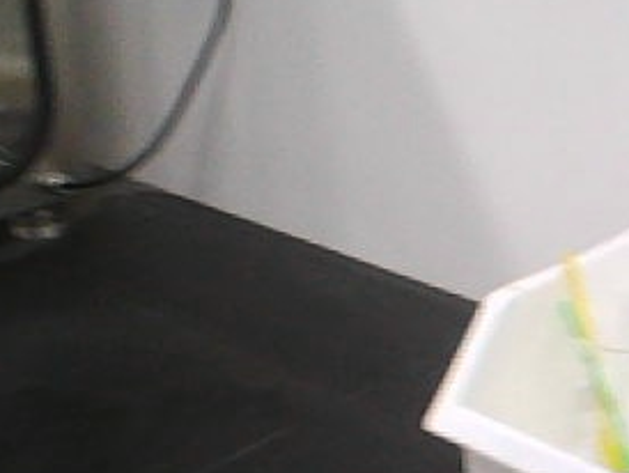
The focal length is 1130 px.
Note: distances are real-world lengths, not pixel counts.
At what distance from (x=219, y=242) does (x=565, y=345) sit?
48.8cm

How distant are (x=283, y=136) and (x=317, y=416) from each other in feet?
1.046

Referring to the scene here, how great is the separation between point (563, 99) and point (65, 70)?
1.455 ft

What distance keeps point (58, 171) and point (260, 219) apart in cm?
17.4

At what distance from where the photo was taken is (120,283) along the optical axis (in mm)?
963

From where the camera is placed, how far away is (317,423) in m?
0.736

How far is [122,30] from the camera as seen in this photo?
1104mm

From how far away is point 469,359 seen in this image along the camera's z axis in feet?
1.900

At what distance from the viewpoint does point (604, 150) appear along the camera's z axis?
2.445ft

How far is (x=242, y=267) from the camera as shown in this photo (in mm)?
990

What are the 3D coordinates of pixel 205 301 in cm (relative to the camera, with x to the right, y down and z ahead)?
(-8.6, 5.3, 92.2)

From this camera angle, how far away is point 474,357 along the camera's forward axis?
57.8cm

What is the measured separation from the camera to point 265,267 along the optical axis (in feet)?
3.240

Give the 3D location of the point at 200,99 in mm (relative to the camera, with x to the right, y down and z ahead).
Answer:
(-100, -122, 1060)

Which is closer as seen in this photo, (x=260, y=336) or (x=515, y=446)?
(x=515, y=446)

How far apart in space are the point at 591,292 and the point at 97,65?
65.9cm

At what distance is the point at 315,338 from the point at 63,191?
287 mm

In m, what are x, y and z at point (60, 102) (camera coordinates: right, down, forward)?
(-0.209, -0.111, 1.002)

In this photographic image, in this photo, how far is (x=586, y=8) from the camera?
732 mm
